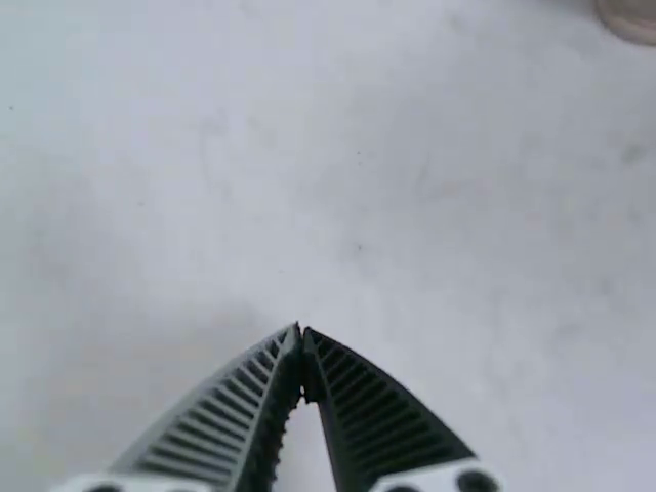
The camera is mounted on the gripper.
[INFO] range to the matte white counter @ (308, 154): 16.9 cm
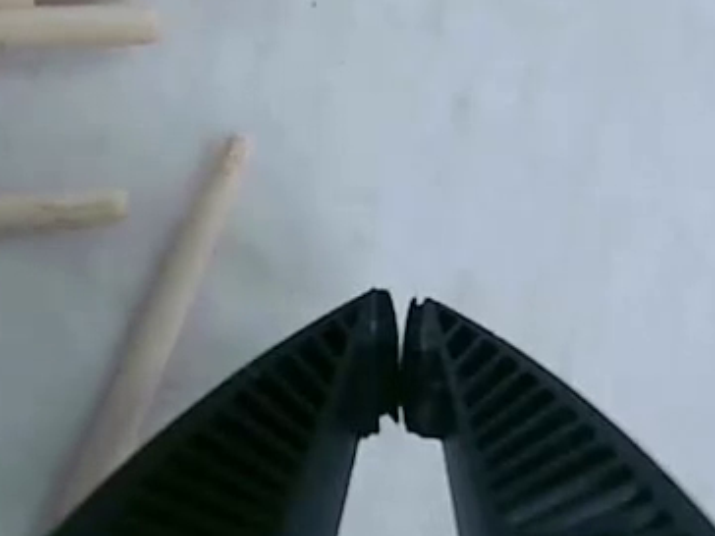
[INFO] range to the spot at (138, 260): 15.2 cm
